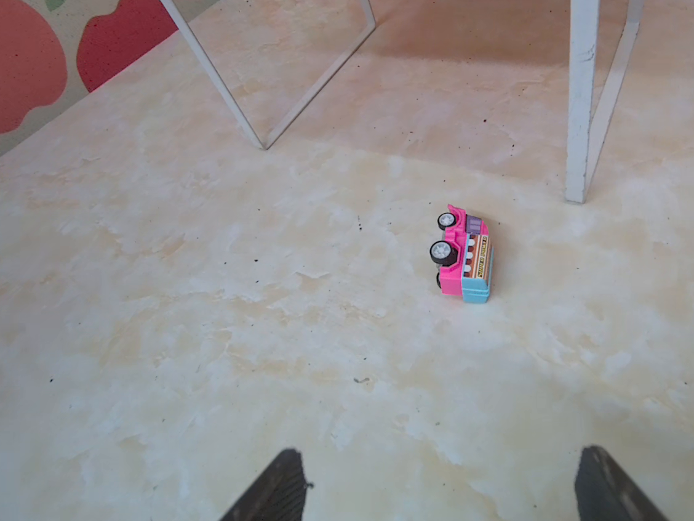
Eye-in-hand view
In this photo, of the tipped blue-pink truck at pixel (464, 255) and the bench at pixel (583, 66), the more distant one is the tipped blue-pink truck.
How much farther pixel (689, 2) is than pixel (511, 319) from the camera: 85 mm.
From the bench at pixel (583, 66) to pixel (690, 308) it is 128 mm.
